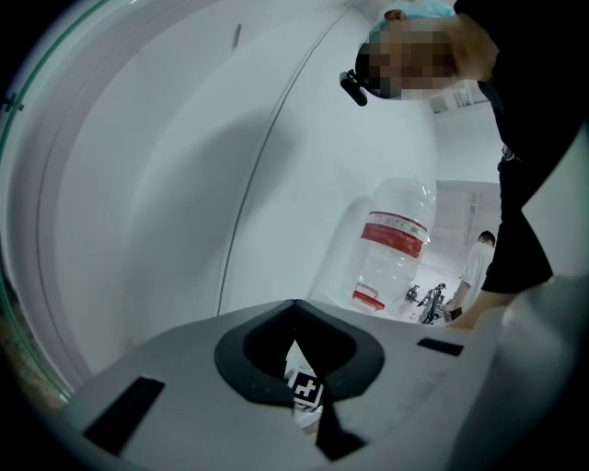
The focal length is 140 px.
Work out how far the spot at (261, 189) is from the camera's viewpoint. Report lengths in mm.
364 mm, roughly.

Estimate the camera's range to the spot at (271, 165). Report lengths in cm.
Somewhere near 36.4 cm.

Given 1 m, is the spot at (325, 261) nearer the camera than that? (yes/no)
yes

